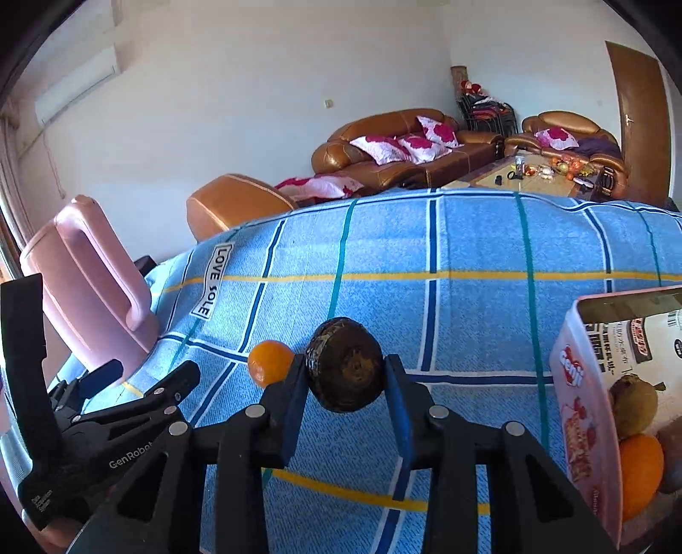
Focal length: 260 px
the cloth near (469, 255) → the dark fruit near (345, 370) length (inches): 5.4
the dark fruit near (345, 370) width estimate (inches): 1.3
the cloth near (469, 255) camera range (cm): 18.2
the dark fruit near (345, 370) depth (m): 0.104
